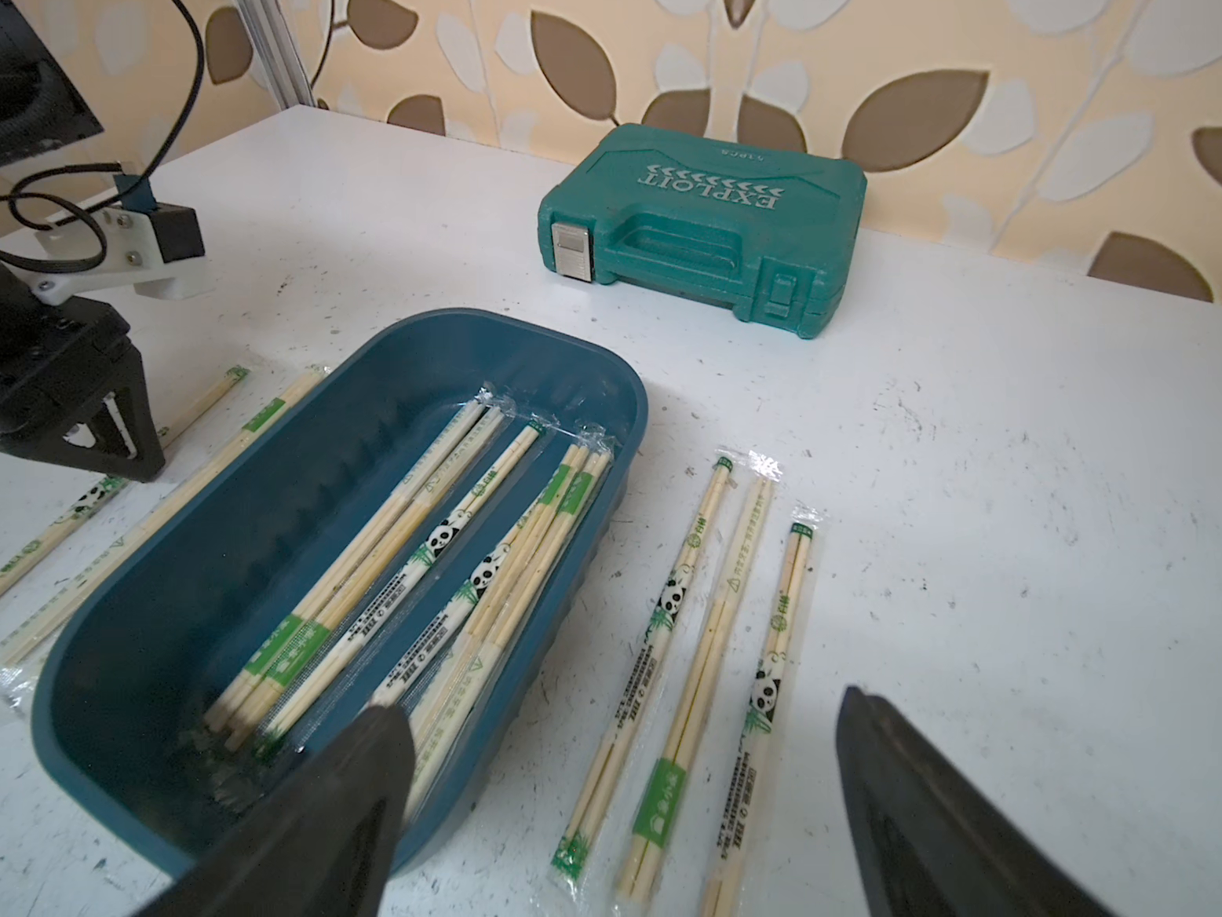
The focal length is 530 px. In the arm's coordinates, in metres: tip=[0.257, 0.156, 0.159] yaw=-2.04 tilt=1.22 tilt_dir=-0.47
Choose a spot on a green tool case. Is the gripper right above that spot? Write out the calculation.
Green tool case: pixel (725, 224)
Spot straight below the gripper: (617, 865)
Gap right in the image ≈ 0.085 m
Gap up in the image ≈ 0.368 m
Image right, in the arm's axes = (cos(yaw), sin(yaw)) = (cos(-2.04), sin(-2.04)) = (-0.452, -0.892)
Image up, in the arm's axes = (-sin(yaw), cos(yaw)) = (0.892, -0.452)
Move = gap right · image right + gap up · image up = 0.085 · (-0.452, -0.892) + 0.368 · (0.892, -0.452) = (0.290, -0.242) m
Target = tip + move = (0.257, 0.156) + (0.290, -0.242) = (0.547, -0.086) m
Distance to move = √(0.290² + (-0.242)²) = 0.378 m
Lined up (within 0.02 m)? 0.378 ≥ 0.02, so no
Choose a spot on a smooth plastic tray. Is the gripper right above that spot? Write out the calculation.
Smooth plastic tray: pixel (181, 614)
Spot straight below the gripper: (617, 865)
Gap right in the image ≈ -0.193 m
Gap up in the image ≈ 0.078 m
Image right, in the arm's axes = (cos(yaw), sin(yaw)) = (cos(-2.04), sin(-2.04)) = (-0.452, -0.892)
Image up, in the arm's axes = (-sin(yaw), cos(yaw)) = (0.892, -0.452)
Move = gap right · image right + gap up · image up = -0.193 · (-0.452, -0.892) + 0.078 · (0.892, -0.452) = (0.157, 0.137) m
Target = tip + move = (0.257, 0.156) + (0.157, 0.137) = (0.414, 0.293) m
Distance to move = √(0.157² + 0.137²) = 0.208 m
Lined up (within 0.02 m)? 0.208 ≥ 0.02, so no
